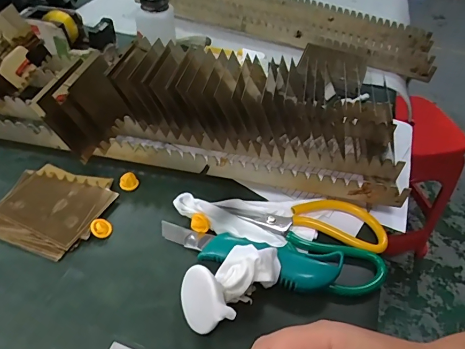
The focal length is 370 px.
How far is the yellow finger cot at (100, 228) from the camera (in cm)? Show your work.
Opposite edges: (89, 228), (112, 228)
True span parallel to the image plane ≈ 2.3 cm
Span in the image = 112 - 89 = 23 px
Distance = focal length × true span / span in the image = 370 × 2.3 / 23 = 37.0 cm
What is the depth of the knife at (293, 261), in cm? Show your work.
Opposite edges: (161, 235), (342, 268)
True span parallel to the image plane ≈ 17.5 cm
Span in the image = √((342 - 161)² + (268 - 235)²) = 184 px
Distance = focal length × true span / span in the image = 370 × 17.5 / 184 = 35.2 cm
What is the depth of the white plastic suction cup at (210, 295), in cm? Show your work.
Opposite edges: (186, 272), (216, 326)
True span parallel to the image plane ≈ 5.2 cm
Span in the image = √((216 - 186)² + (326 - 272)²) = 62 px
Distance = focal length × true span / span in the image = 370 × 5.2 / 62 = 31.0 cm
